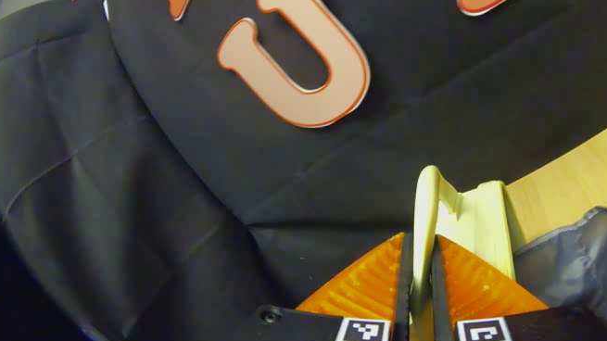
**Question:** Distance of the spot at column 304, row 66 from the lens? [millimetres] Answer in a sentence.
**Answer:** The distance from the camera to the spot at column 304, row 66 is 570 millimetres.

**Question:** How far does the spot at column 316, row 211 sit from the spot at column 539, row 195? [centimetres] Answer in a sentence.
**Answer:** The spot at column 316, row 211 lies at a distance from the spot at column 539, row 195 of about 54.7 centimetres.

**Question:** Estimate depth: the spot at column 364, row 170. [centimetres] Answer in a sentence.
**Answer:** The spot at column 364, row 170 has a depth from the camera of 67.9 centimetres.

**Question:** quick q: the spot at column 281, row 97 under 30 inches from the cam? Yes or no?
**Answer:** yes

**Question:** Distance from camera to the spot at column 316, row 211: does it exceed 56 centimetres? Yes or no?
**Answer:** yes

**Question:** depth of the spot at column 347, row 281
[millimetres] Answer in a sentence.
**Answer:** The spot at column 347, row 281 is at a depth of 109 millimetres.

